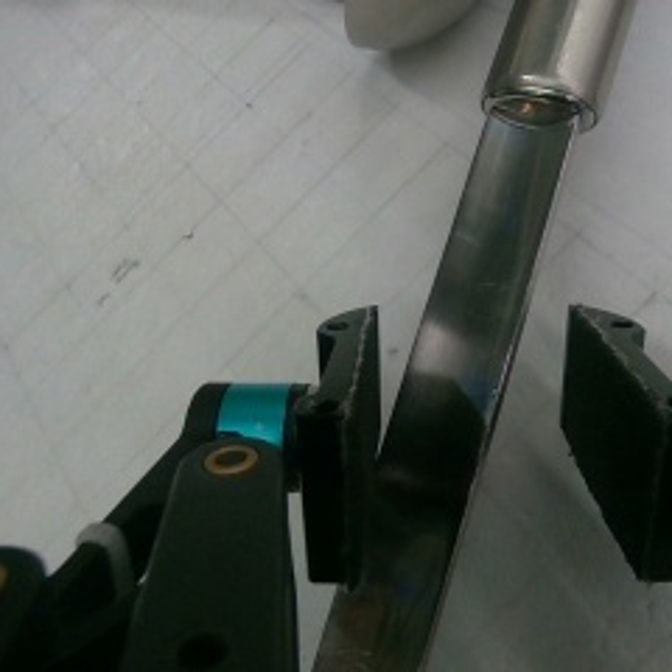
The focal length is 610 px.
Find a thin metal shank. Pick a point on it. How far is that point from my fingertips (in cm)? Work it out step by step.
Where the fingertips would meet: pixel (460, 369), depth ≈ 11.2 cm
Thin metal shank: pixel (379, 623), depth ≈ 8.4 cm
Forward = object depth - fingertip depth = 8.4 - 11.2 = -2.8 cm
Right of the fingertips ≈ -1.3 cm
Down from the fingertips ≈ 3.4 cm
Total distance = sqrt(forward^2 + right^2 + down^2) = sqrt((-2.8)^2 + (-1.3)^2 + 3.4^2) = 4.6 cm
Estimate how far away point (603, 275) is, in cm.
11.7
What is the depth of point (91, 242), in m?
0.170
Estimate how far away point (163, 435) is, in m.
0.138
